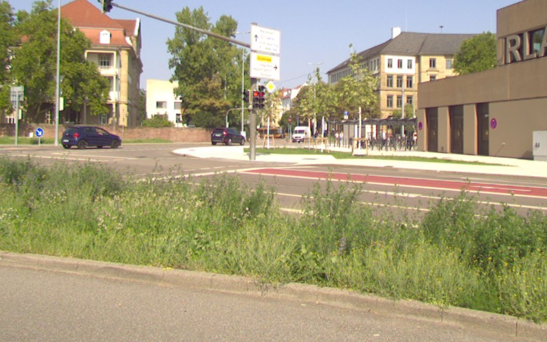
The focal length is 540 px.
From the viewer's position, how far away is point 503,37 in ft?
87.6

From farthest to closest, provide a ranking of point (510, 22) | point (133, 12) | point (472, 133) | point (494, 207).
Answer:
point (472, 133) > point (510, 22) > point (133, 12) > point (494, 207)

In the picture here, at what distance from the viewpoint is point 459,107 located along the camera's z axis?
31521 millimetres

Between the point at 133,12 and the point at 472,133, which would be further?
the point at 472,133

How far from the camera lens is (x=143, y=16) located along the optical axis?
1983 centimetres

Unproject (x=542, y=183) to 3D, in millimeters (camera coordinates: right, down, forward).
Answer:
(7586, 335, 15165)

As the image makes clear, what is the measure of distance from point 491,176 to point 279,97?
2477 centimetres

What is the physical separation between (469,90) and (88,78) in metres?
61.7

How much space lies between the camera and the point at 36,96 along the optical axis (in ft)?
242

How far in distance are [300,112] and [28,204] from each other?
38.4 metres

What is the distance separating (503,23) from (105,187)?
947 inches

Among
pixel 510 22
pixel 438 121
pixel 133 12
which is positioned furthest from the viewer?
pixel 438 121

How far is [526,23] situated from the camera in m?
24.8

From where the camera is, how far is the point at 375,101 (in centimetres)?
2755

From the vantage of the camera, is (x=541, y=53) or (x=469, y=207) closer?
(x=469, y=207)

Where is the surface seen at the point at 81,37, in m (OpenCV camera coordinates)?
(-26.75, -18.18, 74.85)

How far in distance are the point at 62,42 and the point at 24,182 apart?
69273 millimetres

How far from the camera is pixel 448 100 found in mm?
32246

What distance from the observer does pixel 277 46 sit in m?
25.4

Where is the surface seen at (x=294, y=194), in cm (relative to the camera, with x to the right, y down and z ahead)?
(48, 50, 1251)

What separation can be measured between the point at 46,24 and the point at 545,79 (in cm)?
6636

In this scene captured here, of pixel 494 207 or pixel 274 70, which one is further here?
pixel 274 70

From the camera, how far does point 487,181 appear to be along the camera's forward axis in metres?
15.7
